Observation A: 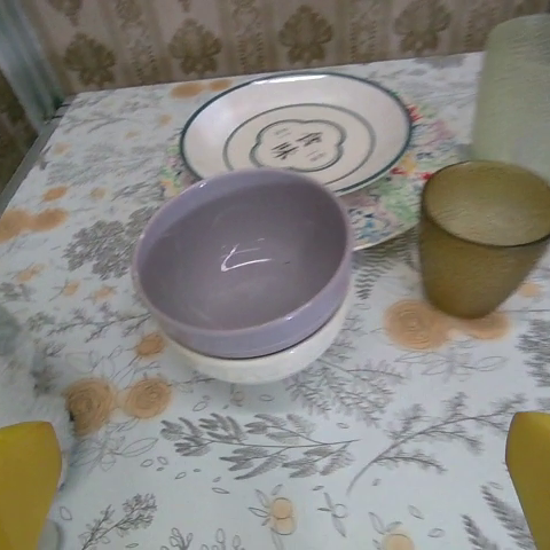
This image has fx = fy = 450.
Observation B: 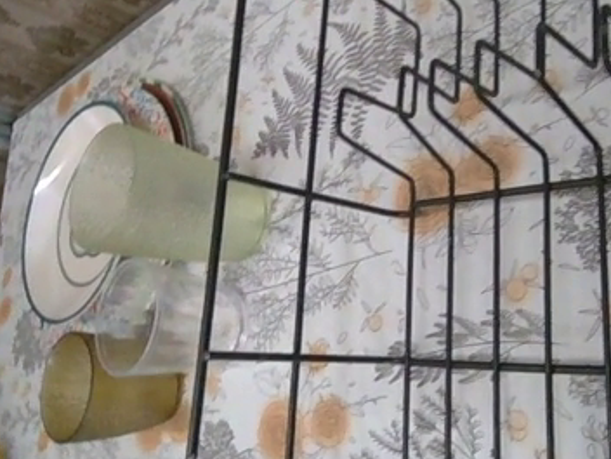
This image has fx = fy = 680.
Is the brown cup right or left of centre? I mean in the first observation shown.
Right.
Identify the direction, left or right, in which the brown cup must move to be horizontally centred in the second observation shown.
Right.
